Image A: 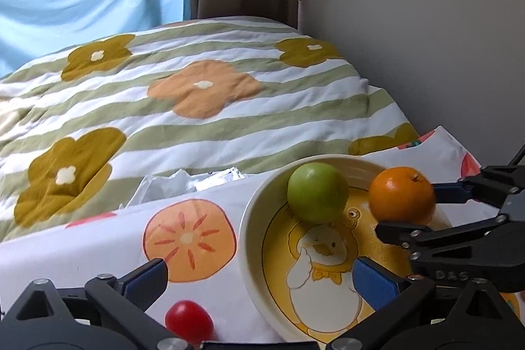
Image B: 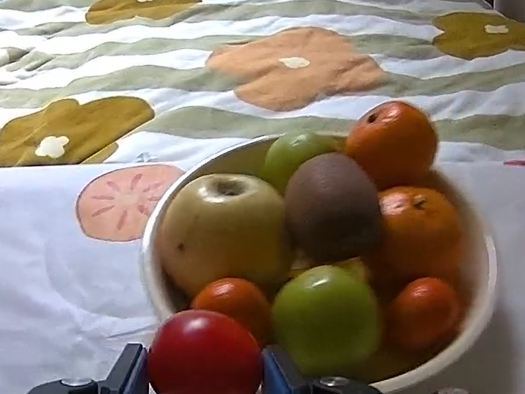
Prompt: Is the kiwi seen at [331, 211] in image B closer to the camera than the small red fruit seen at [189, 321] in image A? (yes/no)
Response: No

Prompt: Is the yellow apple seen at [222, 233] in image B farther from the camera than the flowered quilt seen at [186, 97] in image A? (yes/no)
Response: No

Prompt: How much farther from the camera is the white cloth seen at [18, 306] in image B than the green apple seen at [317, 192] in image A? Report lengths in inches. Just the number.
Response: 3.2

